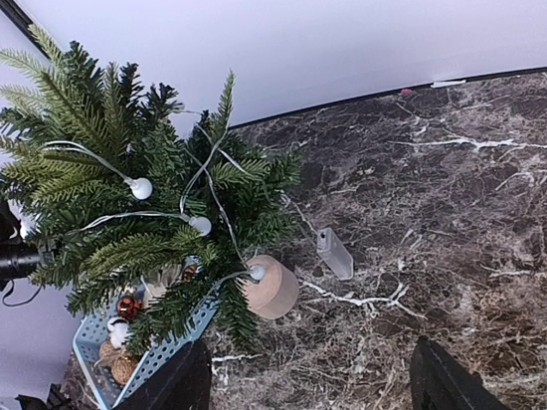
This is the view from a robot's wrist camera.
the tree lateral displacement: 6 cm left
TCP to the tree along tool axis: 21 cm
